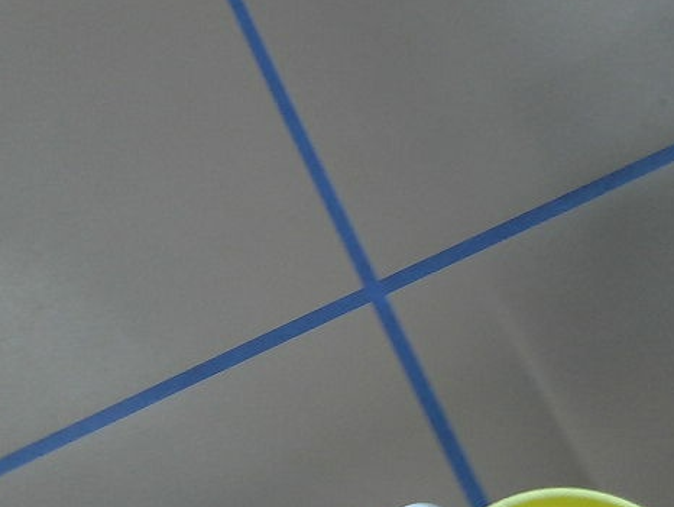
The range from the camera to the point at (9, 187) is 44.8 centimetres.
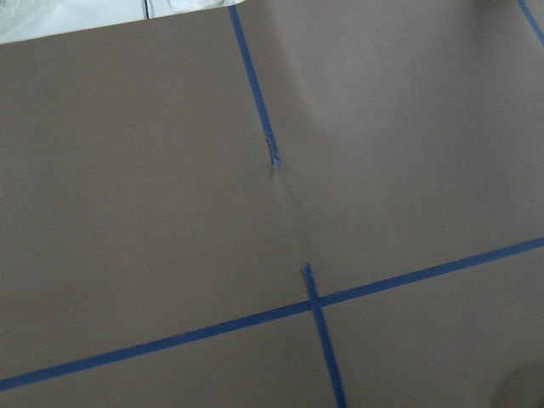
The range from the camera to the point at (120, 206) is 41.7 centimetres.
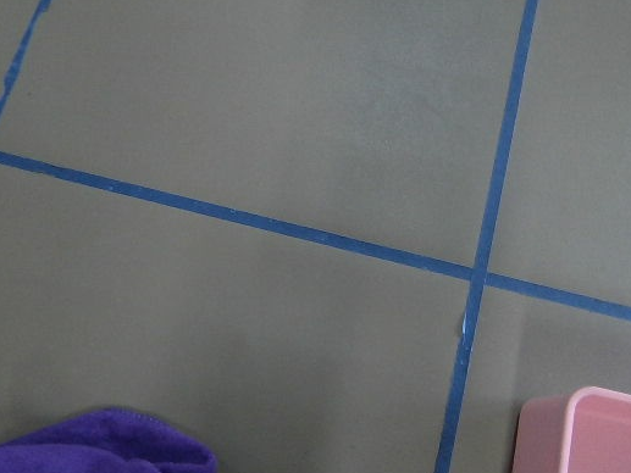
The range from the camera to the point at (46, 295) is 42.3 centimetres.
